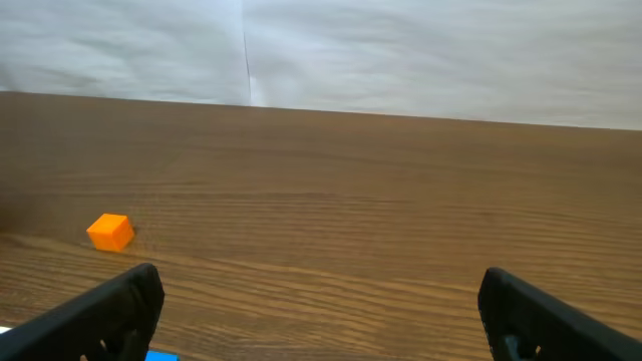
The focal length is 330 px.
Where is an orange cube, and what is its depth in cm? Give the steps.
Pixel: (110, 233)
Endpoints: (96, 248), (128, 216)
Span in pixels = sqrt((128 - 96)^2 + (248 - 216)^2) = 45 px
Physical span: about 4.3 cm
Distance = focal length * physical span / span in pixels = 330 * 4.3 / 45 = 31.5 cm
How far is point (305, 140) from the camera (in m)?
0.529
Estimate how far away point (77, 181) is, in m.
0.433
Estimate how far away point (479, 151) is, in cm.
50.2
